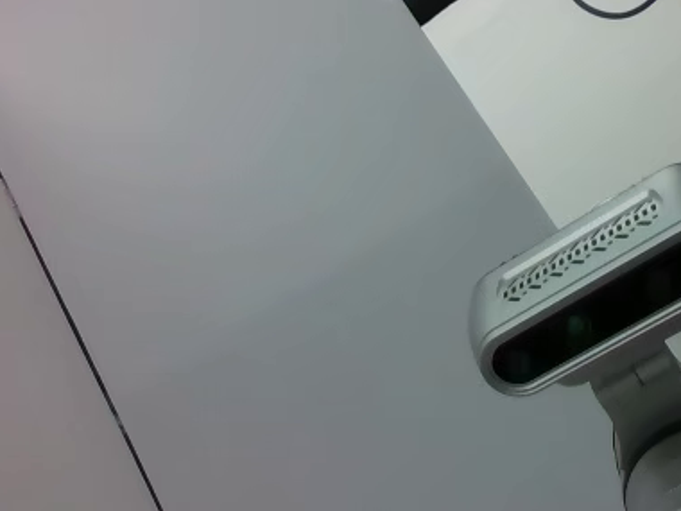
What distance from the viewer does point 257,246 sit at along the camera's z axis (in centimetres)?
93.9

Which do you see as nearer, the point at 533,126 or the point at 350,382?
the point at 350,382

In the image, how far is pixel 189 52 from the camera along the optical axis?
1.01 metres

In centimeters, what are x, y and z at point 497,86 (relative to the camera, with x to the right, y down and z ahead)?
(34.8, -37.5, 240.6)

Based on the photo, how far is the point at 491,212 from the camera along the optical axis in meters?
0.89

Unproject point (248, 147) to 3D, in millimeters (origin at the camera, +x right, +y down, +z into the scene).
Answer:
(-81, -95, 966)

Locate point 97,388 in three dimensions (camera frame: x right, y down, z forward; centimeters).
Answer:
(-20.4, 11.2, 93.9)

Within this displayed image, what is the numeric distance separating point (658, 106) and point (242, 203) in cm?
151.8

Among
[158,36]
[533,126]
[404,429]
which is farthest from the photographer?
[533,126]

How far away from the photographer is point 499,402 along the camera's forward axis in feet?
2.79

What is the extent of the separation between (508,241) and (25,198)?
44.1cm

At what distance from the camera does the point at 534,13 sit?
2.44 metres

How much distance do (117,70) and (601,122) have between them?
1473 mm

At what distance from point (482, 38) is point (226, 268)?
1664 mm

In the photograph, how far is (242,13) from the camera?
3.297 ft

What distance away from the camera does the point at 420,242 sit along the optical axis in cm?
90.1

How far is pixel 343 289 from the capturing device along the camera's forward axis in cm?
90.9

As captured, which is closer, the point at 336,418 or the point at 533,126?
the point at 336,418

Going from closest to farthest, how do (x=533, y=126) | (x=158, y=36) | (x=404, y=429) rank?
(x=404, y=429) < (x=158, y=36) < (x=533, y=126)

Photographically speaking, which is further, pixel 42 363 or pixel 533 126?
pixel 533 126

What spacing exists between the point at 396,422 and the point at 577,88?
1612 millimetres

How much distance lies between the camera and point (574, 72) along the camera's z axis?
2.35 meters

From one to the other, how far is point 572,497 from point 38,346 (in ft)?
1.45
